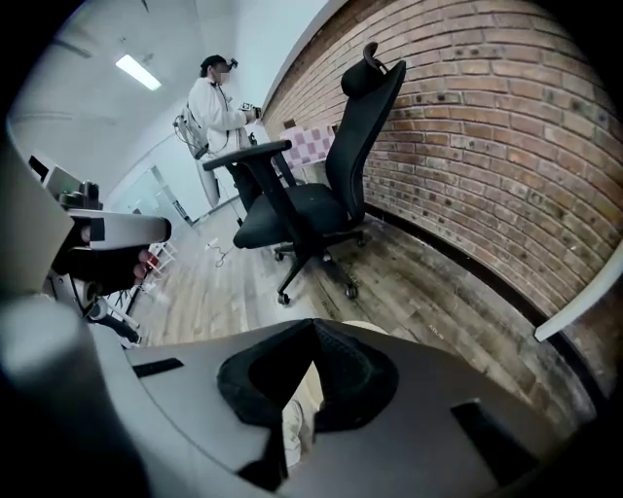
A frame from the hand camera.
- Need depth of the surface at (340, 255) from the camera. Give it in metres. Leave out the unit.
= 0.967
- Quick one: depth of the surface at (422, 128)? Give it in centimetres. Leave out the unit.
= 46.6
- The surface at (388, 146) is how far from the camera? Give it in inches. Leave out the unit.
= 27.3
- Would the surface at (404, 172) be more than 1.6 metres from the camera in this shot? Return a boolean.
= false
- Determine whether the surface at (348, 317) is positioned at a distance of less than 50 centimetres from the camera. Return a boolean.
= false
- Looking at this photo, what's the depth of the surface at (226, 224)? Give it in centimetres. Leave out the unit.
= 217.8
